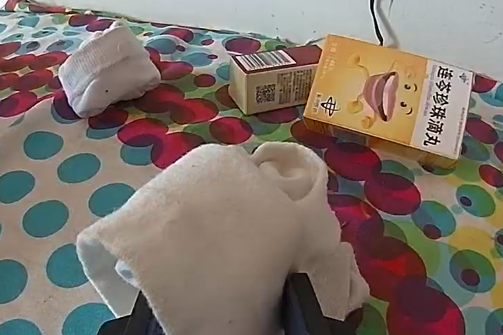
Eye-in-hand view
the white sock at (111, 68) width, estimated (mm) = 60
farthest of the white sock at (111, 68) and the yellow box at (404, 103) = white sock
